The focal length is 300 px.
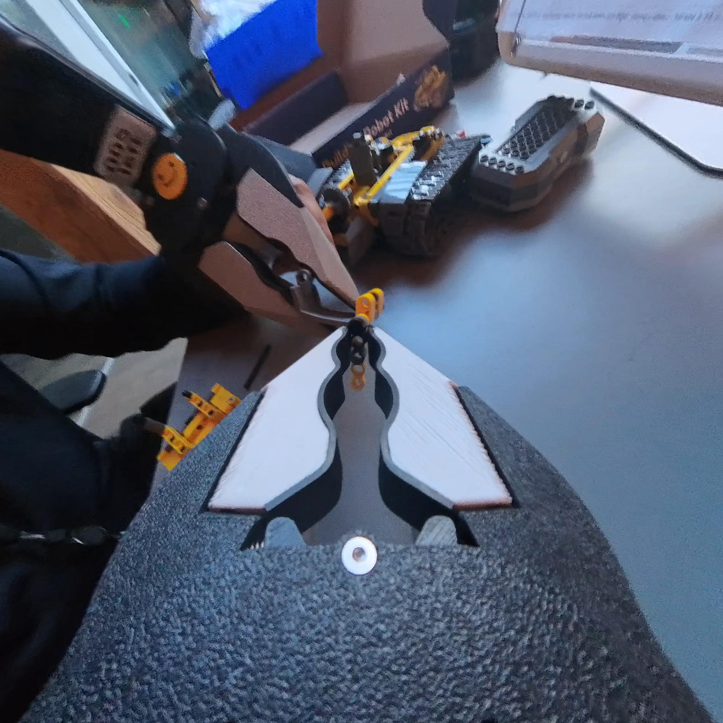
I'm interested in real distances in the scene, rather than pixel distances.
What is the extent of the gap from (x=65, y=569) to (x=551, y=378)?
438 millimetres

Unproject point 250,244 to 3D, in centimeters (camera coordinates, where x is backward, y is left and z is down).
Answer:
(-20.5, 7.5, -7.9)

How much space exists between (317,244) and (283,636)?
6.22 inches

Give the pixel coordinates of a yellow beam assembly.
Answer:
(196, 422)

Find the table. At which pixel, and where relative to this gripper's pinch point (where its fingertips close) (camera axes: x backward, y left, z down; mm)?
(548, 352), offset (-30, -113, 8)

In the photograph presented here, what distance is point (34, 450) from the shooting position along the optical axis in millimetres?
302

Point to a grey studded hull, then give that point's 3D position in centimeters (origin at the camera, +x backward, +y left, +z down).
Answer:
(536, 148), at (-23.4, -13.5, -16.4)

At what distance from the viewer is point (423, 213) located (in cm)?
23.4

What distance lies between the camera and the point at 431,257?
0.267 meters

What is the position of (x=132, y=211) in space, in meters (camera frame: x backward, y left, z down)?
(-0.916, 0.691, -0.454)

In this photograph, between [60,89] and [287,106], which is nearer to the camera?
[60,89]

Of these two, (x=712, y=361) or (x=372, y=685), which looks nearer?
(x=372, y=685)

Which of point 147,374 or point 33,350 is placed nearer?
point 33,350

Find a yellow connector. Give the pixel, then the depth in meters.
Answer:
(369, 305), 0.147 meters

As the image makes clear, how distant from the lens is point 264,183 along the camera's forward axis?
0.168 metres

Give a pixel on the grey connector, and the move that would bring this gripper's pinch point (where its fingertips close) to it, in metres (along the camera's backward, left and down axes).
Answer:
(305, 287), offset (-0.010, 0.030, -0.025)

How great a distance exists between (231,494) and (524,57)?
0.370 m

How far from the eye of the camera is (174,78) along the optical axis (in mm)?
4652

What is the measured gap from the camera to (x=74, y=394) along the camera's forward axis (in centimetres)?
48.1

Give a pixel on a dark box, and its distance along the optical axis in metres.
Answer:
(391, 113), 0.391 metres

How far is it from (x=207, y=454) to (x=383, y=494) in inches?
1.76

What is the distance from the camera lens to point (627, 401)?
152mm

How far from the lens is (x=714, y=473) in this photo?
12.6 centimetres
